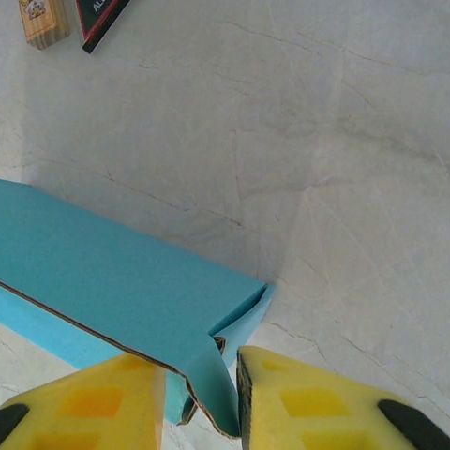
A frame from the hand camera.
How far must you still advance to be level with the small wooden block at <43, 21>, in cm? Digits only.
23.0

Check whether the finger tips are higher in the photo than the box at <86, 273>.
no

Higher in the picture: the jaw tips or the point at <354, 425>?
the jaw tips

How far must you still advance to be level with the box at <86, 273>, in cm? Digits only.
3.4

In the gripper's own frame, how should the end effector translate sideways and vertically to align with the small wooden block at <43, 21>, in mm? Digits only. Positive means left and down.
+110, -89

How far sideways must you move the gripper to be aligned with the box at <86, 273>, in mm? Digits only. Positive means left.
+37

